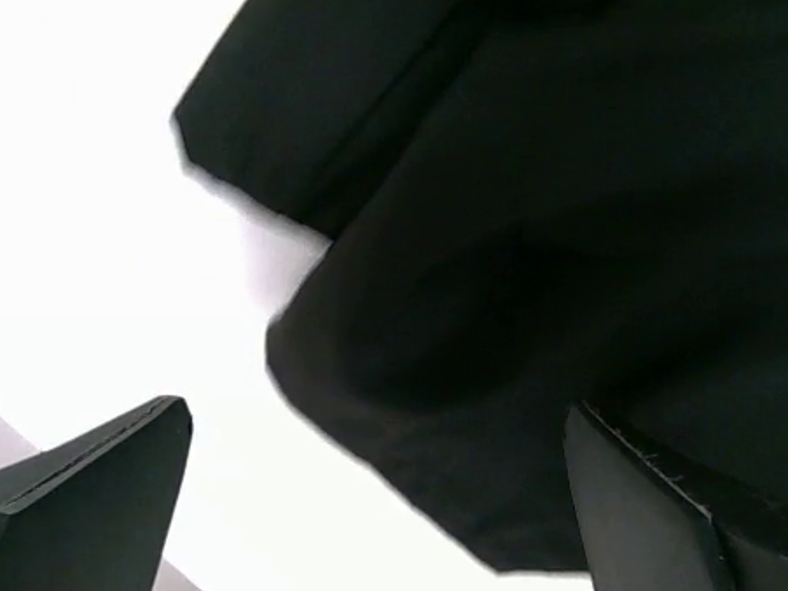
finger-to-black cloth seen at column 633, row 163 gap (m)	0.07
